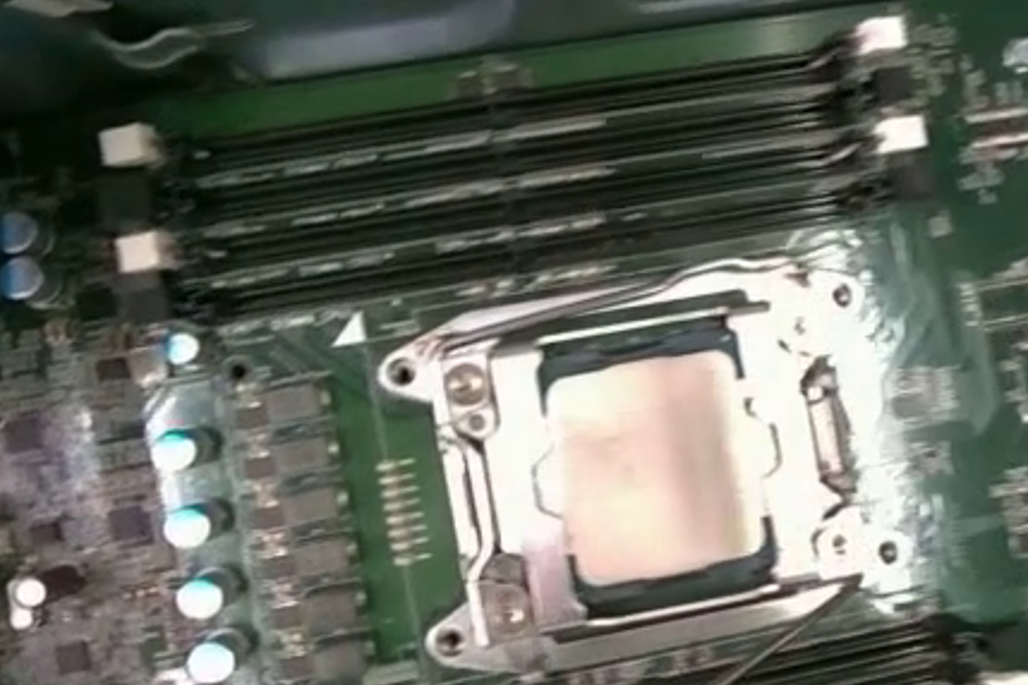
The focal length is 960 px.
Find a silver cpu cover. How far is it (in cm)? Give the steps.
Pixel: (645, 439)
Opposite edges: (451, 504), (846, 428)
Size in pixels = sqrt((846 - 451)**2 + (504 - 428)**2) = 402 px
Real size ~ 8.3 cm
Depth = focal length * real size / size in pixels = 960 * 8.3 / 402 = 19.8 cm
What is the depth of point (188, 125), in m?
0.191
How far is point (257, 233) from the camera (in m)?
0.189
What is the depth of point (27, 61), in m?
0.166
